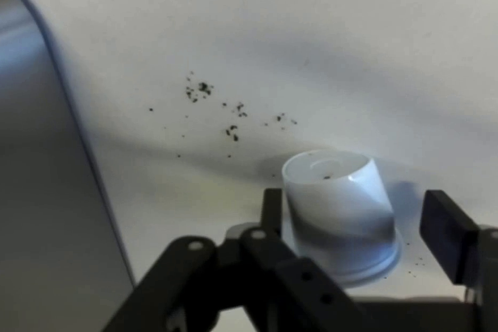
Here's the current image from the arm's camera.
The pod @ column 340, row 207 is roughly 4.2 cm across.
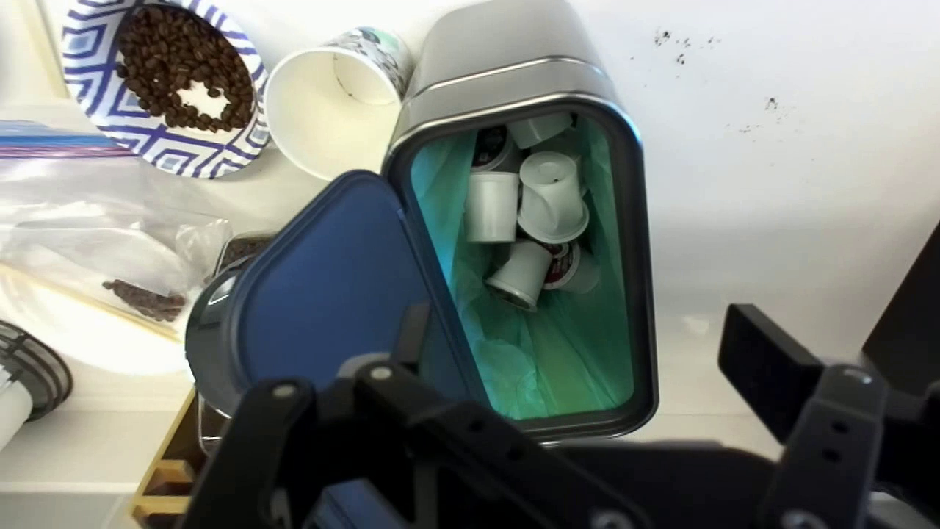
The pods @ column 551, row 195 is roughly 4.0 cm across.
